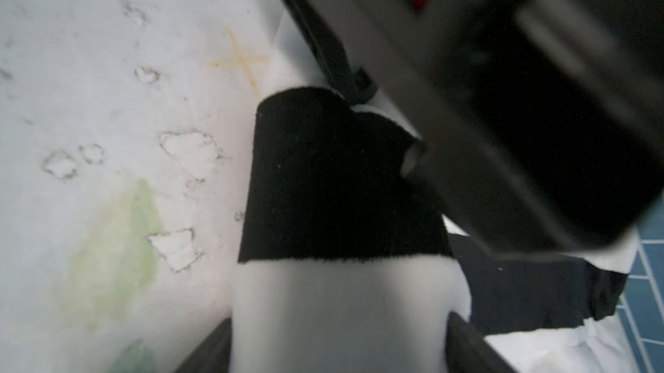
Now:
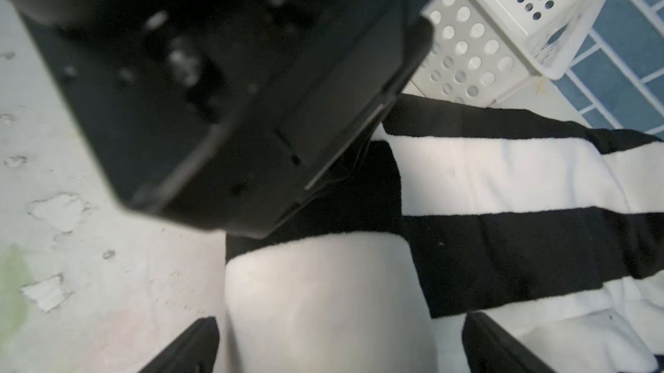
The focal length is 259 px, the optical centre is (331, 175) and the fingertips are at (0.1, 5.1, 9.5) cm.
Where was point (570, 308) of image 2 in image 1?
[573, 338]
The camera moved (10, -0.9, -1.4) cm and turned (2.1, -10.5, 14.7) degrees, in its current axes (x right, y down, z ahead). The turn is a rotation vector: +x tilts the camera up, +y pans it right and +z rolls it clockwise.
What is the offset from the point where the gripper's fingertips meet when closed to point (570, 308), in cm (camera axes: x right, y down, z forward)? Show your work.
Match in image 1: (573, 338)
Lens distortion: small
With the camera's turn undone = (573, 338) rotated by (-2.1, 10.5, -14.7) degrees = (739, 302)
Parallax in x = 739 - 570 = 169 px
Pixels from centre = 739 - 331 = 408 px
Depth = (focal length * move right - pixels from centre * move ahead) / parallax = (259 * 10 - 408 * (-1.4)) / 169 = (2590 - (-571.2)) / 169 = 3161.2 / 169 = 18.7 cm
Right of the camera ≈ 17.2 cm
Down from the camera ≈ 9.0 cm
Offset = (right, down, depth) - fingertips = (17.2, 9.0, 18.7) - (0.1, 5.1, 9.5) = (17.1, 3.9, 9.2) cm
Would closing now pinch that exact spot? no
